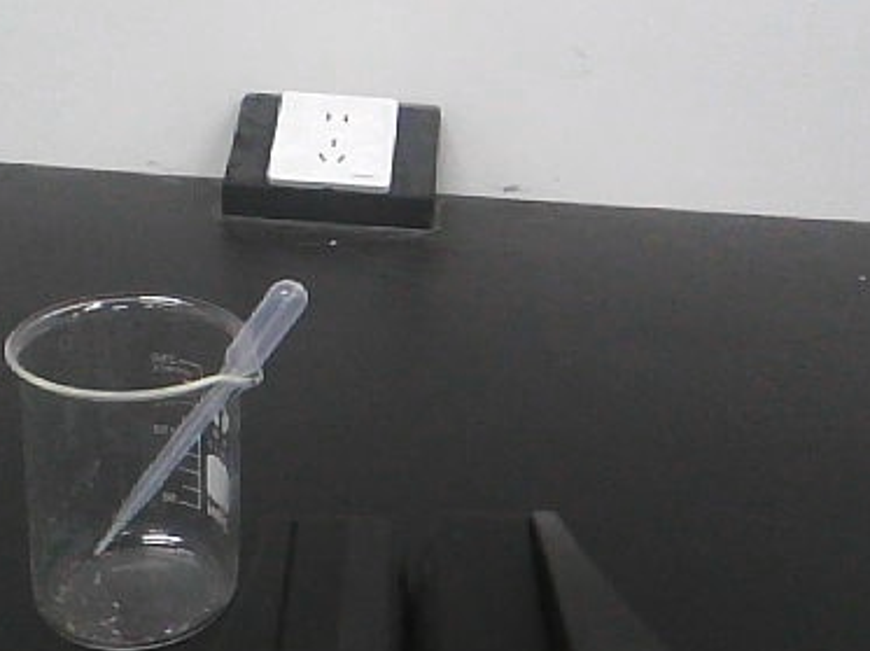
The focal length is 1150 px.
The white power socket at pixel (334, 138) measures 84 mm across.
